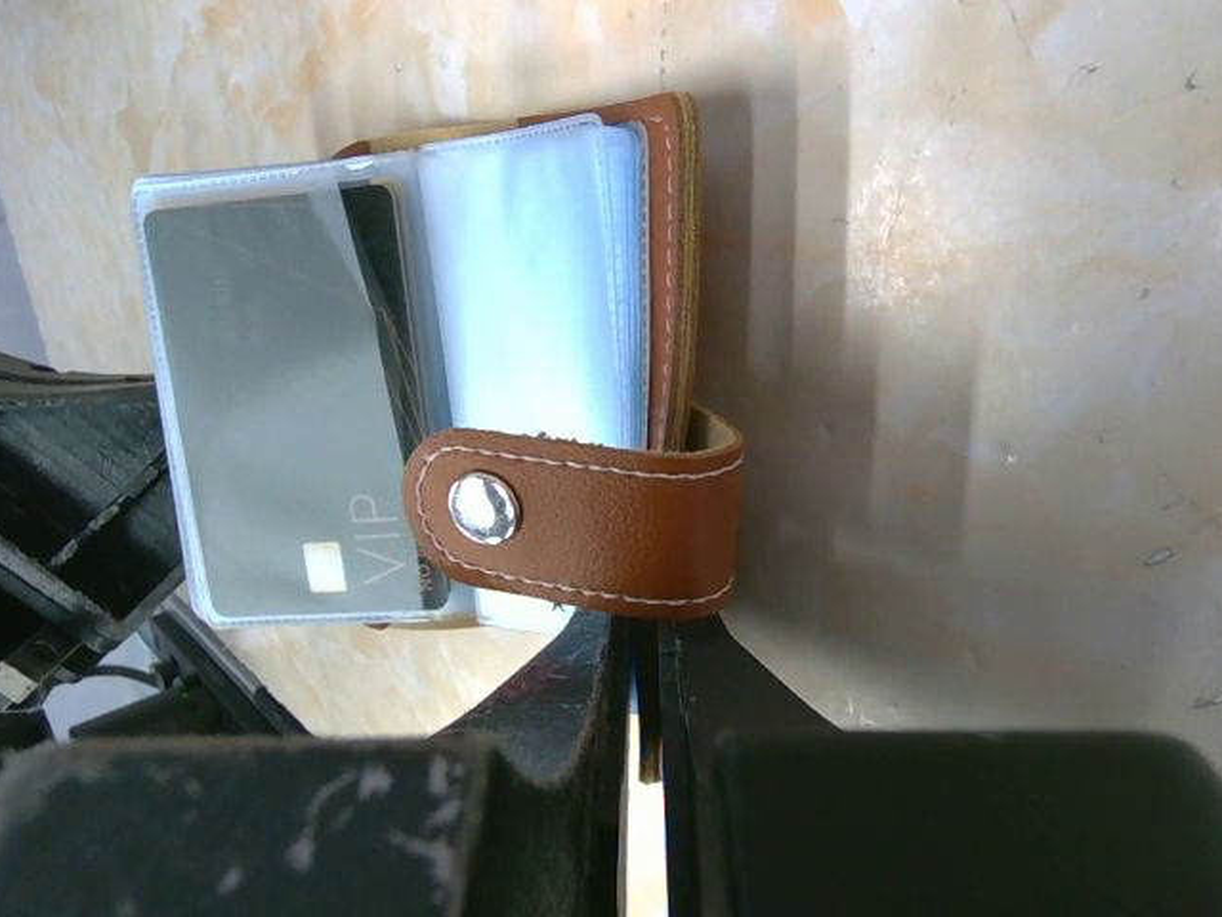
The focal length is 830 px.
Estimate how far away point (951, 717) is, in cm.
12.0
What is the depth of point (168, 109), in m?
0.275
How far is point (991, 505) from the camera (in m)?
0.106
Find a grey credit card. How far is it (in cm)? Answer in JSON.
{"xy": [275, 268], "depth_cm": 14.8}
